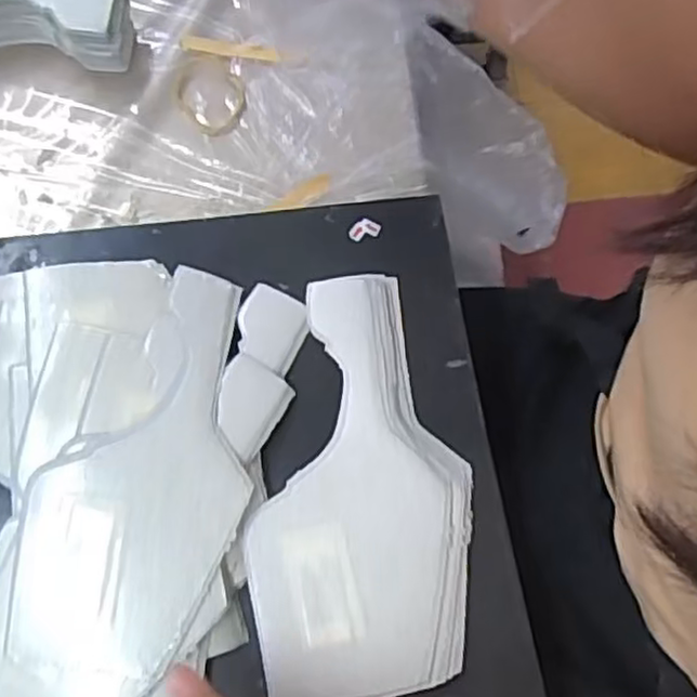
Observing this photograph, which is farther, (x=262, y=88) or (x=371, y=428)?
(x=262, y=88)

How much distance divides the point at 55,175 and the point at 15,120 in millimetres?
47

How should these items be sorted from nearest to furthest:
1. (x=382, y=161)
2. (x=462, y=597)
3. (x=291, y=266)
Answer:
(x=462, y=597), (x=291, y=266), (x=382, y=161)

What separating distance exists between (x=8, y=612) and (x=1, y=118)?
0.980 feet

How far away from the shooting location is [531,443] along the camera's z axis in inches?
17.98

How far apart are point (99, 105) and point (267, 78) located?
108 millimetres

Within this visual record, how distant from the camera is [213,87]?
1.555 feet

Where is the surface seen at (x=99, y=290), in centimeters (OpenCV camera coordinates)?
(-13.4, -3.1, 38.5)

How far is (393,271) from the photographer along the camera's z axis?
0.43 m

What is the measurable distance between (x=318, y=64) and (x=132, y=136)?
0.13 meters

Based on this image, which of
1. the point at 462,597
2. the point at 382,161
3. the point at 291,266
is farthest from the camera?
the point at 382,161

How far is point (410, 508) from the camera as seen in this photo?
1.216 ft

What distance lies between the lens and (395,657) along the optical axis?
349mm

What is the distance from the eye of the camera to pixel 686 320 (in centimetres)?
25.8

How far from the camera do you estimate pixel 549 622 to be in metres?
0.45

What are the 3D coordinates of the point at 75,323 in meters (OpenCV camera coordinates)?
(-0.143, -0.013, 0.374)

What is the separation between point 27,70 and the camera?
46.4 centimetres

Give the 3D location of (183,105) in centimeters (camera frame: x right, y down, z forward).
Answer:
(-10.7, -15.5, 47.0)

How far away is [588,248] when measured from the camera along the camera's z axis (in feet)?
2.00

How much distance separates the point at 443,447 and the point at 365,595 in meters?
0.09

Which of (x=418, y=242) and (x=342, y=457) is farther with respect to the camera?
(x=418, y=242)

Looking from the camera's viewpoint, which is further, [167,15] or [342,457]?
[167,15]

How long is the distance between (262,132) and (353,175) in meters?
0.07
